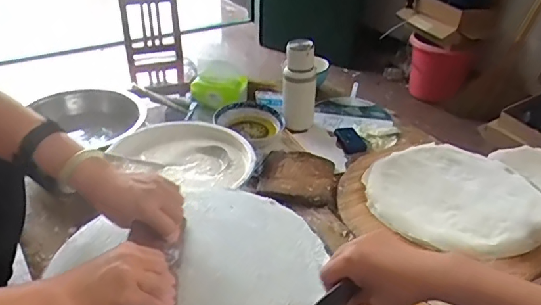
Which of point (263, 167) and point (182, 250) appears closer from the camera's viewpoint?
point (182, 250)

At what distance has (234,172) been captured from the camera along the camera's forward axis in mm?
931

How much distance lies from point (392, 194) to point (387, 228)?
0.403 ft

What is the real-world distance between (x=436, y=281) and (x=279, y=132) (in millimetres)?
790

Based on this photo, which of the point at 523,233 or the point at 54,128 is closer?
the point at 54,128

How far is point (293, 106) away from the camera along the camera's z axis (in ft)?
3.926

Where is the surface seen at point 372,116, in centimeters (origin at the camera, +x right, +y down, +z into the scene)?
(28.1, -10.0, 131.0)

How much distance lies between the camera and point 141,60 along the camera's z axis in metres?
2.110

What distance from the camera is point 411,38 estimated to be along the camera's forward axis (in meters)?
2.654

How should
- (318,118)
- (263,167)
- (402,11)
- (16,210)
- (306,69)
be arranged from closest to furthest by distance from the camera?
(16,210), (263,167), (306,69), (318,118), (402,11)

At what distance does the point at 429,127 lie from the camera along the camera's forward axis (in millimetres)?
2569

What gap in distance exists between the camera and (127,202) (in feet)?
1.944

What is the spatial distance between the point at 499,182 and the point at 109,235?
0.806 metres

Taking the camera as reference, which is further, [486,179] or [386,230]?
[486,179]

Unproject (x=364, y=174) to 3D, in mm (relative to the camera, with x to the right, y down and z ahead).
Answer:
(205, 48, 1044)

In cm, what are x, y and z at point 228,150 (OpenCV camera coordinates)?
(-8.7, -0.5, 97.3)

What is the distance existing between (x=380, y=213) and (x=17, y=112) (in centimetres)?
63.8

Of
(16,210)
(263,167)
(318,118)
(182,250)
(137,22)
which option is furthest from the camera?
(137,22)

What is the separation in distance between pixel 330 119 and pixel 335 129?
0.252ft

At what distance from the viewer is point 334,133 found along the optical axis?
3.959 ft

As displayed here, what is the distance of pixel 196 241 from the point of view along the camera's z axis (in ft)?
2.104

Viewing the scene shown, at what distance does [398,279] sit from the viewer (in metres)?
0.437

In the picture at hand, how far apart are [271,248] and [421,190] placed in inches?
18.76
